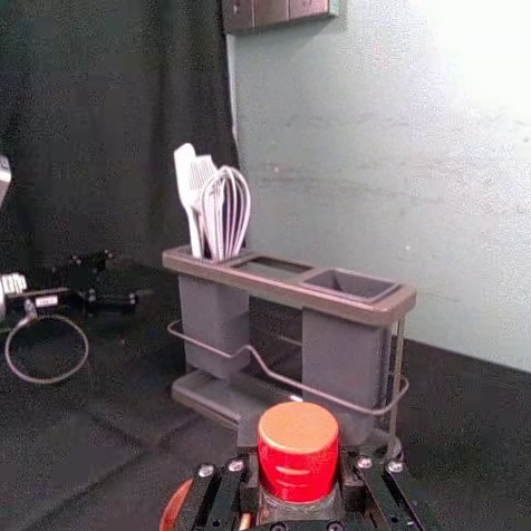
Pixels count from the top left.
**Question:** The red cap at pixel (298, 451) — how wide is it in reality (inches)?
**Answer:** 0.9 in.

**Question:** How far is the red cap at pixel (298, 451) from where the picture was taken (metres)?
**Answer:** 0.121 m.

